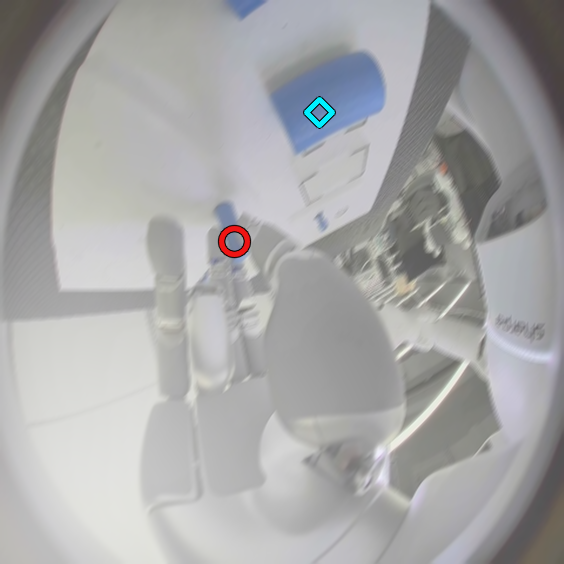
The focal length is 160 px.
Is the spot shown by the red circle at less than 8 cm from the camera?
No
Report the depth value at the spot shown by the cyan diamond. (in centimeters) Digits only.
7.0
